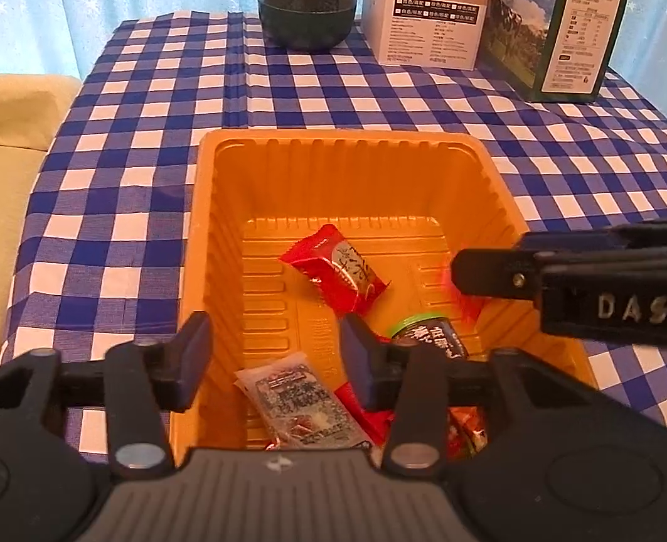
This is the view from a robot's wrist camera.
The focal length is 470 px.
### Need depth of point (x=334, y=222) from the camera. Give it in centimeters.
36.3

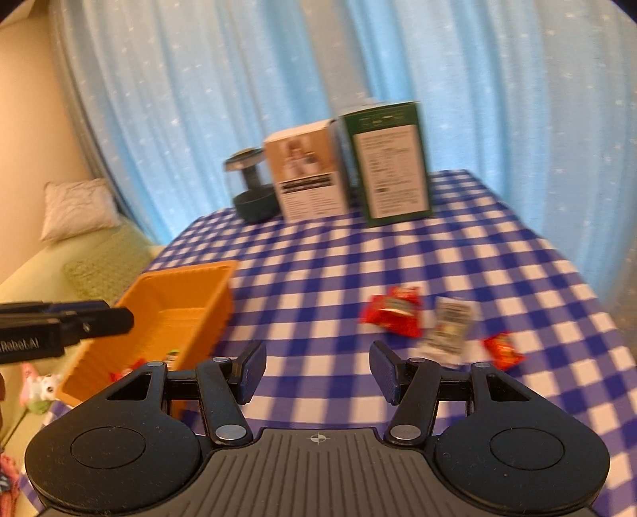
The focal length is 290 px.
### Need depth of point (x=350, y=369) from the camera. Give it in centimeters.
29.3

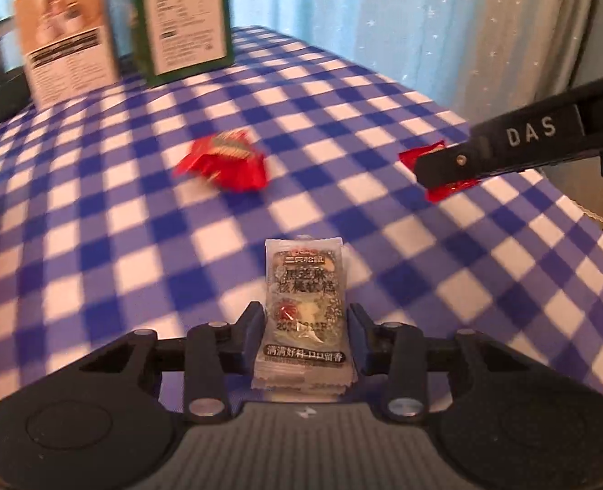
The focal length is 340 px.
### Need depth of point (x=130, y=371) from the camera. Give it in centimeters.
7.1

